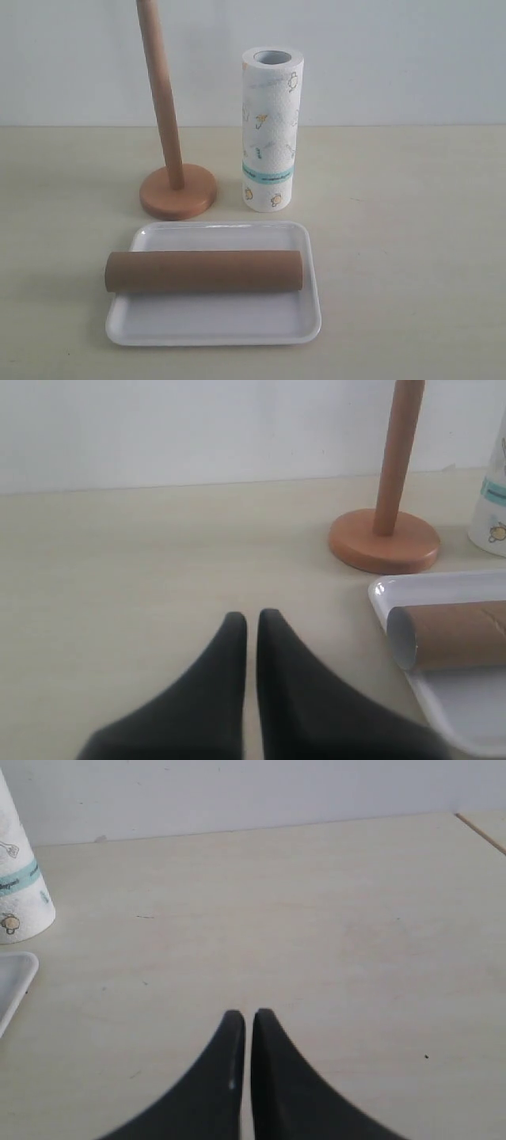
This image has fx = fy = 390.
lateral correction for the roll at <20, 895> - left
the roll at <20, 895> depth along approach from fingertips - 0.313 meters
